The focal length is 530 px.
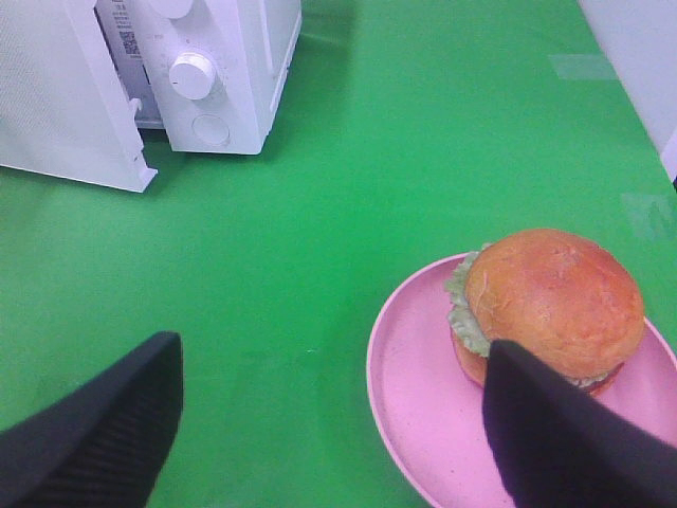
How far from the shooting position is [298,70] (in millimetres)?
642

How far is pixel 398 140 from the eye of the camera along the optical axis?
554 millimetres

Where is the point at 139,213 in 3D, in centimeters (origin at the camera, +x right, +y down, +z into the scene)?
(-18.3, -2.0, 48.8)

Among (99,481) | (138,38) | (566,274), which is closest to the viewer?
(99,481)

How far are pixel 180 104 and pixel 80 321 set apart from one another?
205 millimetres

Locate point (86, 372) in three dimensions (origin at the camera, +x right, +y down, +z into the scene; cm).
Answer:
(-18.2, 9.9, 38.4)

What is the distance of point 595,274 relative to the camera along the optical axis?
0.995 ft

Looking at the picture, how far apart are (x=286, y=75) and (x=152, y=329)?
344 mm

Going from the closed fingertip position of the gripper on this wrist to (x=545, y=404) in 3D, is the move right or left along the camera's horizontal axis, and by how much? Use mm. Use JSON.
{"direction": "right", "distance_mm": 36}

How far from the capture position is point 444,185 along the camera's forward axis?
1.669ft

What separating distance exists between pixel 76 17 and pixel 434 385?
0.366 metres

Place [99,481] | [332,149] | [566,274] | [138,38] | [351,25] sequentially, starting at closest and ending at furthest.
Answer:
[99,481] → [566,274] → [138,38] → [332,149] → [351,25]

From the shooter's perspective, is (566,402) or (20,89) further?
(20,89)

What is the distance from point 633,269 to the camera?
1.447ft

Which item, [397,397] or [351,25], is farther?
[351,25]

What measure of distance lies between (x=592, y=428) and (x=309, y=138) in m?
0.497

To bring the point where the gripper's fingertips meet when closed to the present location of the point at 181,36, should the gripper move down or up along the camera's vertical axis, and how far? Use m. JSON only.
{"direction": "up", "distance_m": 0.192}

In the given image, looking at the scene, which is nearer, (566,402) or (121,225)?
(566,402)

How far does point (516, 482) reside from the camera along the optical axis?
0.105 meters

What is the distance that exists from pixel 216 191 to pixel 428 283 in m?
0.225

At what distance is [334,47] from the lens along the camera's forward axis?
2.219 ft

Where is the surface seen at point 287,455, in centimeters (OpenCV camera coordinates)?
(-3.3, 14.3, 34.5)

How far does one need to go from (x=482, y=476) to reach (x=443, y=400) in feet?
0.172

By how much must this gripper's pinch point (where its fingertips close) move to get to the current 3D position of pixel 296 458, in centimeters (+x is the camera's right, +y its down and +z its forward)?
(-2.7, 11.3, 22.3)

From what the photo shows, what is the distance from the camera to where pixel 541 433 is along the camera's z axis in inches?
3.78

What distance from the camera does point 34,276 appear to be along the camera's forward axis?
1.445 feet

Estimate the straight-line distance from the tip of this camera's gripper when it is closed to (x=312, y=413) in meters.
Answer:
0.259
